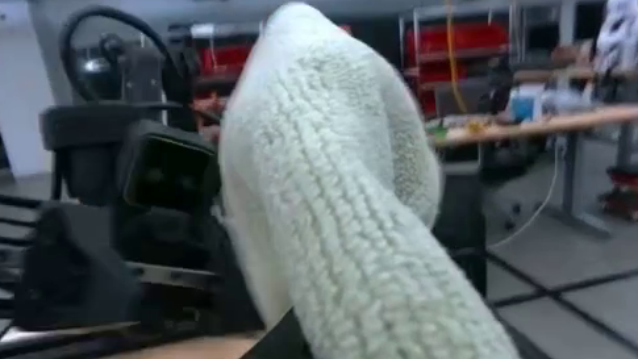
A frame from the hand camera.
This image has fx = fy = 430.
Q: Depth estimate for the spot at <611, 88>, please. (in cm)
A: 294.0 centimeters
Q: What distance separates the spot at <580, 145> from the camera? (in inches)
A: 108.8 inches
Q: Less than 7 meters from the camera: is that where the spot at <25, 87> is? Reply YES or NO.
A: YES
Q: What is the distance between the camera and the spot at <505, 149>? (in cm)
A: 287.5 centimeters
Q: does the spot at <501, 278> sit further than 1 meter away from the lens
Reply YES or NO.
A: YES
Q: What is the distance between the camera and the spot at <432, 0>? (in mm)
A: 4521 millimeters
